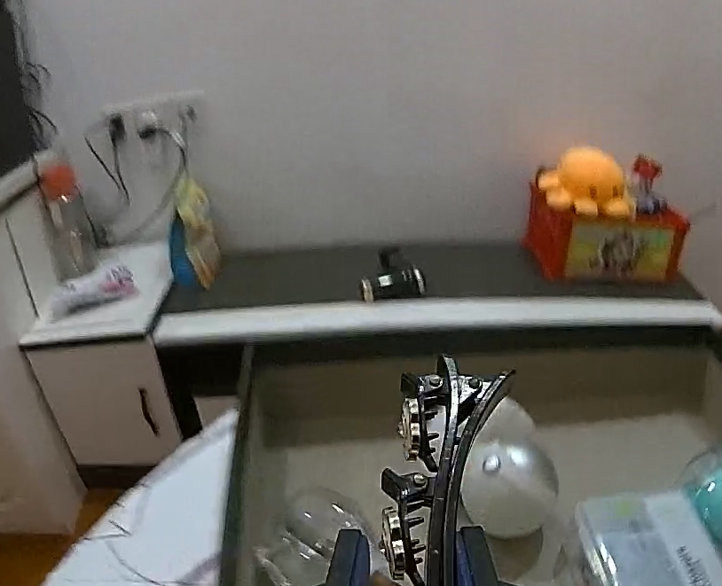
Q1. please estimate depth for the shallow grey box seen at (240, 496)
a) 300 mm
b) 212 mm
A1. b

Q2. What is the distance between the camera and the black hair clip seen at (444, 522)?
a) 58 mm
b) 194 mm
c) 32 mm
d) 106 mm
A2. d

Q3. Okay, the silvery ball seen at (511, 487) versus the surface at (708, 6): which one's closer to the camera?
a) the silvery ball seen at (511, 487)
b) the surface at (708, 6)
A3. a

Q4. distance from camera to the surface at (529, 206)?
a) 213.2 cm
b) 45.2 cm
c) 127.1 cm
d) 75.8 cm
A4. c

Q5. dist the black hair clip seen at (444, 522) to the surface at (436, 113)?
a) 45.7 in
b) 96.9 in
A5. a

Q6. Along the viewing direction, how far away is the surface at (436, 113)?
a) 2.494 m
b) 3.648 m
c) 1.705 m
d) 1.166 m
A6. d

